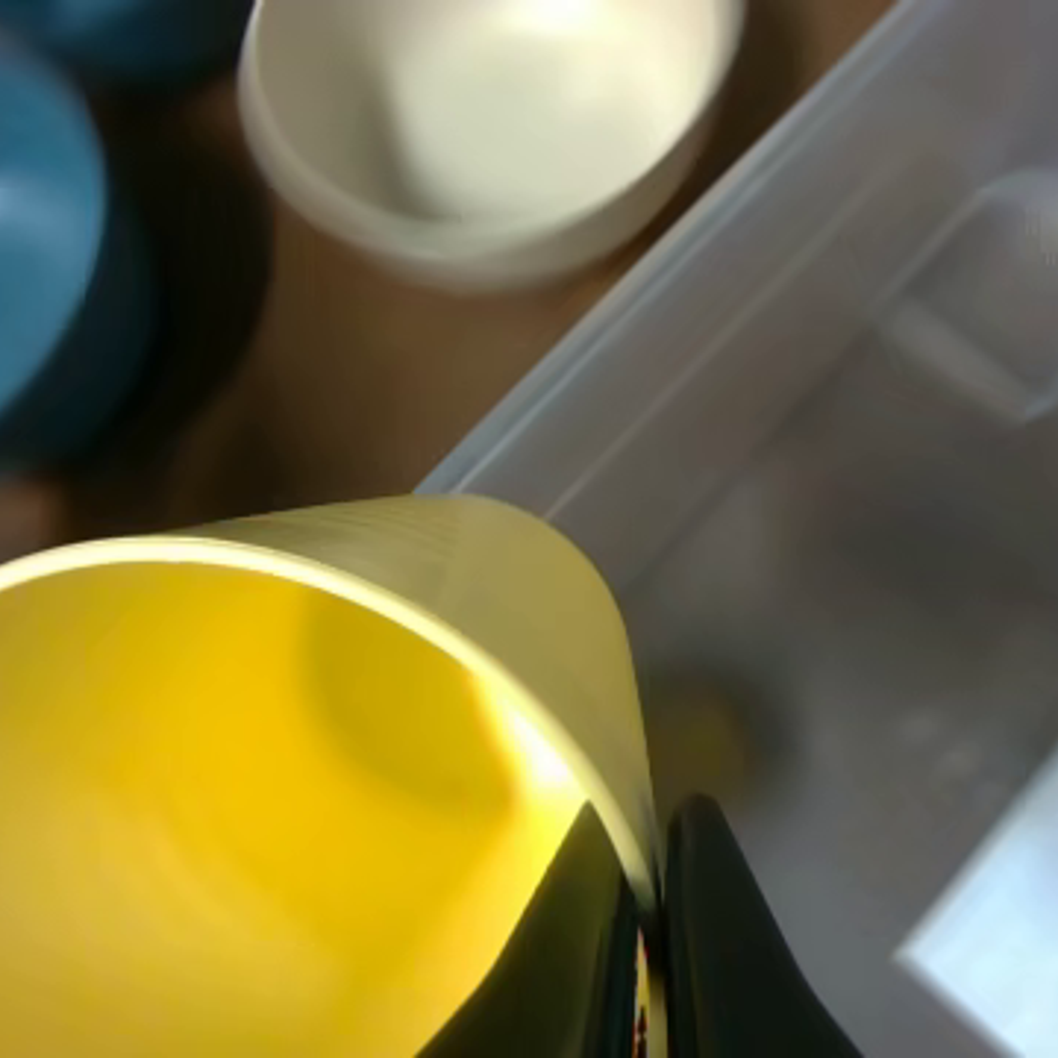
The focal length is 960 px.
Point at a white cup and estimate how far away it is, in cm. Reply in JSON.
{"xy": [477, 130], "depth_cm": 38.5}
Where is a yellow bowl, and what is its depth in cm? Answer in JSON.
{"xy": [210, 765], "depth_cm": 13.6}
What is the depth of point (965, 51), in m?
0.253
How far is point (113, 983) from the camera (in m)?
0.113
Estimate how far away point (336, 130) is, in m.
0.355
